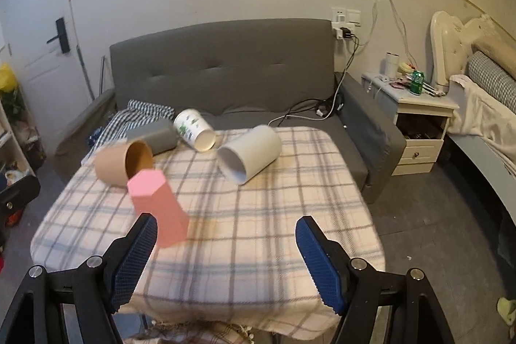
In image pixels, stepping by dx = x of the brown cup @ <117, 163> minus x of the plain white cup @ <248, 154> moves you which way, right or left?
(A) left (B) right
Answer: A
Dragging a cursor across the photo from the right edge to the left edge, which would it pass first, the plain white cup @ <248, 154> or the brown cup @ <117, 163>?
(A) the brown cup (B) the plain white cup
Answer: B
